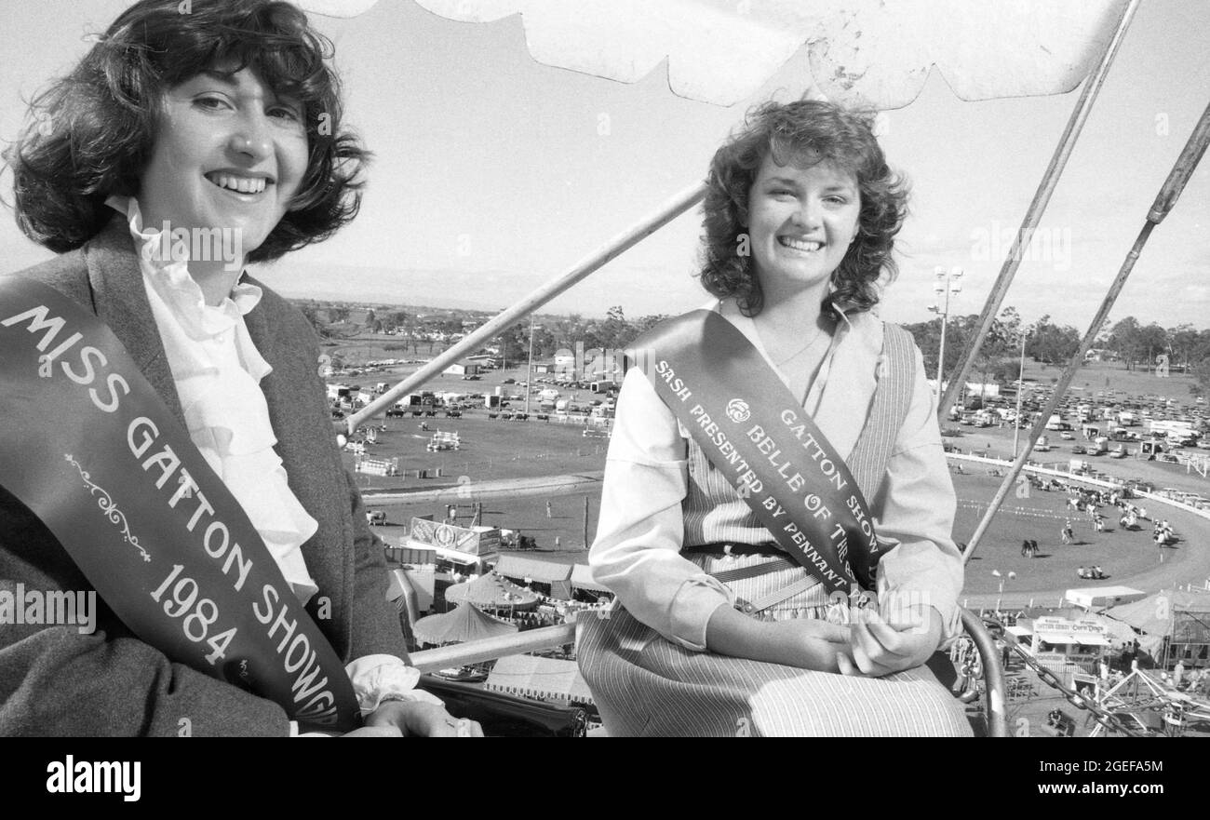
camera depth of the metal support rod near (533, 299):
228 cm.
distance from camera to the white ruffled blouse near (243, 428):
160 cm.
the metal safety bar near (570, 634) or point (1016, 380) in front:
The metal safety bar near (570, 634).
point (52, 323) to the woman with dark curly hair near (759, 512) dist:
86 cm.
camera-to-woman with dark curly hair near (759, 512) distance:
181 cm.
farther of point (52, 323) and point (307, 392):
Point (307, 392).
